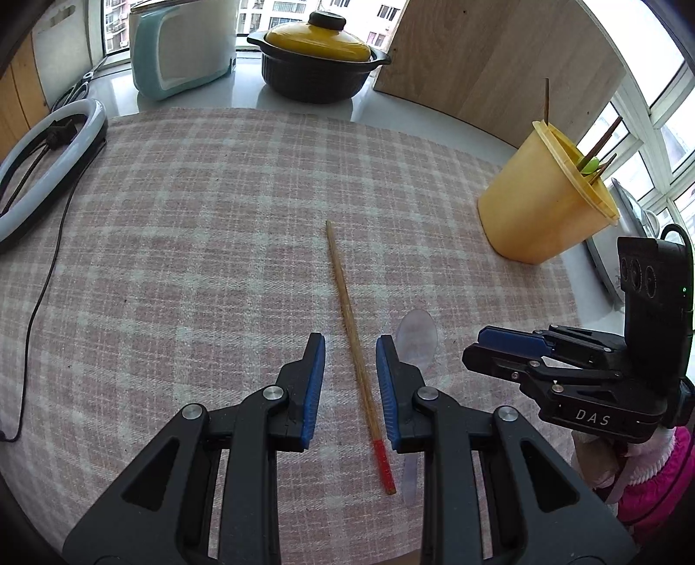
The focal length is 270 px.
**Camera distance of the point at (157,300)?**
I'd say 158 millimetres.

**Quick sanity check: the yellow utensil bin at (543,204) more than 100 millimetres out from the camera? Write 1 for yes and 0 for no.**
1

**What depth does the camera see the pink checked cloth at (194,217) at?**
I'd say 192 millimetres.

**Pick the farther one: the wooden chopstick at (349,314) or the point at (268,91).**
The point at (268,91) is deeper.

